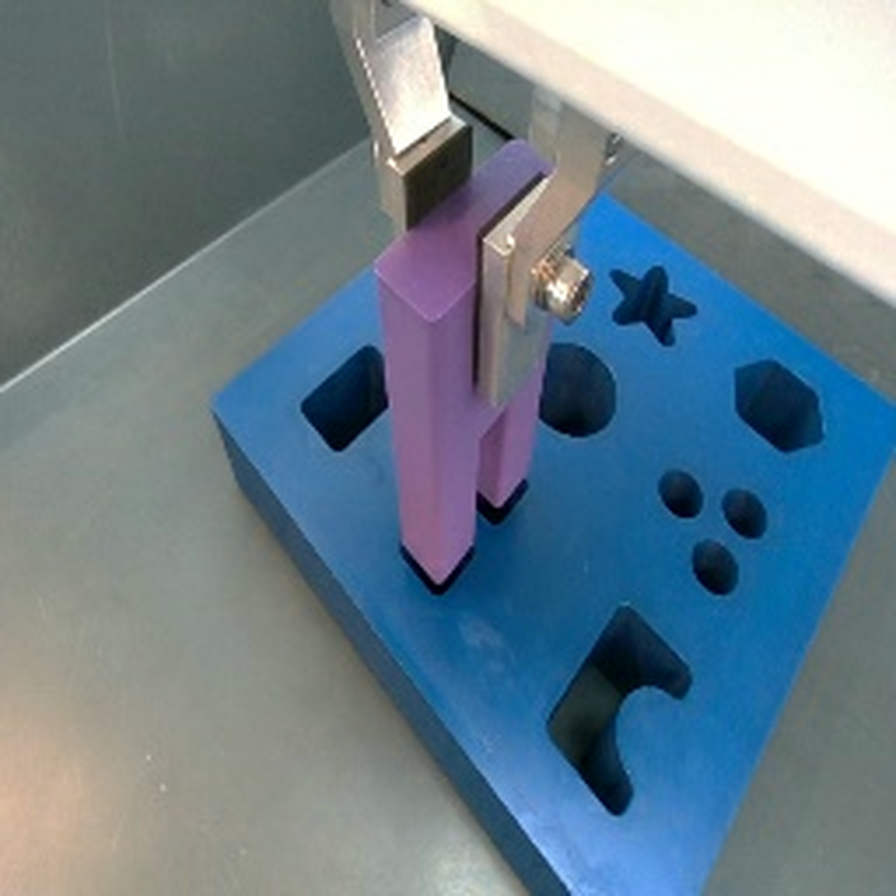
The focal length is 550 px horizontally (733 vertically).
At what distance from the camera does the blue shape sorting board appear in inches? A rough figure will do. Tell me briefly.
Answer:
Looks like 9 inches.
